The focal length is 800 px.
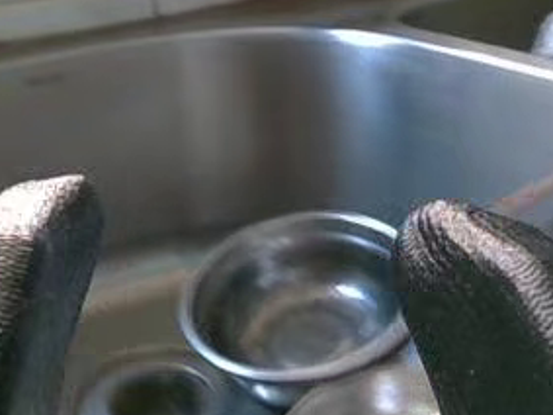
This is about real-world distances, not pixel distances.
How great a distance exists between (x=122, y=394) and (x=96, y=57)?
0.248 m

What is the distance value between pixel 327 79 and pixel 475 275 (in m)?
0.530

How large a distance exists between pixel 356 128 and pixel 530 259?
0.528 metres

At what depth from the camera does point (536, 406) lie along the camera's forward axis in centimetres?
7.3

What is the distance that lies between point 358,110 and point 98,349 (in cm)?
26.2

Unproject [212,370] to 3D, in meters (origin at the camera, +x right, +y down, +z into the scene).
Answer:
(-0.045, 0.110, 0.551)

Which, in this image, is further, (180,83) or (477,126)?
(180,83)

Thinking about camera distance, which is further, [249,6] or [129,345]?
[249,6]

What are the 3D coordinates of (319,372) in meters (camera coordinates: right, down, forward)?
(0.024, 0.097, 0.485)

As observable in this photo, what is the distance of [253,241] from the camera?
1.939 ft

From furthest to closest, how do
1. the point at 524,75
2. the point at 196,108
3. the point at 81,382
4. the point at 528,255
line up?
the point at 196,108 > the point at 81,382 > the point at 524,75 > the point at 528,255

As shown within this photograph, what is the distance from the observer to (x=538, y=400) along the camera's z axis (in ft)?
0.240

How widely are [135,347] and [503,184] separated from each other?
0.282m

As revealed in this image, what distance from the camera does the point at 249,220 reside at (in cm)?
66.9

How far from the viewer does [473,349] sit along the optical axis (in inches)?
3.40

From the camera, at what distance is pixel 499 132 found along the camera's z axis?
51.2 cm

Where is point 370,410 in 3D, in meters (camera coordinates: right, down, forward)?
(0.053, 0.115, 0.474)

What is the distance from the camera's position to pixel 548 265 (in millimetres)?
80

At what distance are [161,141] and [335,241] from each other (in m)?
0.160

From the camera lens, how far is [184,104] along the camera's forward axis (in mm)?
626

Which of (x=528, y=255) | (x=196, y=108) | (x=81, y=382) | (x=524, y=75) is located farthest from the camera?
(x=196, y=108)

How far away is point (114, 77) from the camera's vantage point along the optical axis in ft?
1.962

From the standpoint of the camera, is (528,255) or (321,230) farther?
(321,230)
